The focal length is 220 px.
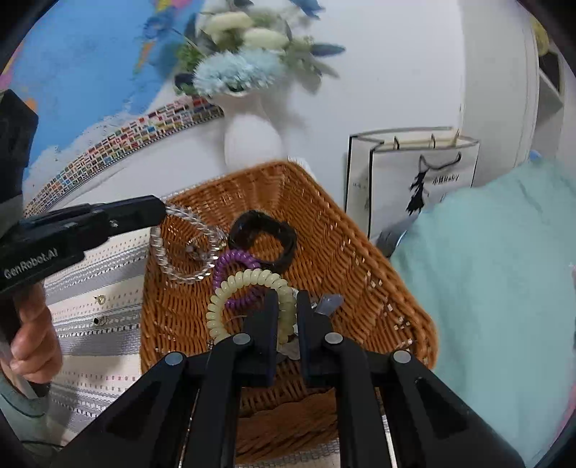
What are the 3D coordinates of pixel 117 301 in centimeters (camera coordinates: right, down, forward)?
(-24.3, 9.0, 23.9)

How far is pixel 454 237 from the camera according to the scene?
182 millimetres

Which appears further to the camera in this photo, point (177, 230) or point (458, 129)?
point (458, 129)

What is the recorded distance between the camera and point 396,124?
15.59 inches

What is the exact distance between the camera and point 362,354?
69mm

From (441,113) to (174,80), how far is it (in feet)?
1.92

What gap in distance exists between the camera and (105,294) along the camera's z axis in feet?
0.83

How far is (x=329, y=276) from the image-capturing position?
0.19 meters

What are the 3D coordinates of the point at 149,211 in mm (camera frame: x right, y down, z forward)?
(-88, -18, 121)

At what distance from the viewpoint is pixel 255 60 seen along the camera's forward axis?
18.6cm

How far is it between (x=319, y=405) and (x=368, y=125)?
1.523ft

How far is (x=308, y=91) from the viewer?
0.33m

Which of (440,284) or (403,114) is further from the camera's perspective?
(403,114)

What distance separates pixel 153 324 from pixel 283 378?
0.11m

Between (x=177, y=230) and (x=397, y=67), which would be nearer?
(x=177, y=230)

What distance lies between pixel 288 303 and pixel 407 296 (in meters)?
0.08

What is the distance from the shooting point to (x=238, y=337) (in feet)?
0.26
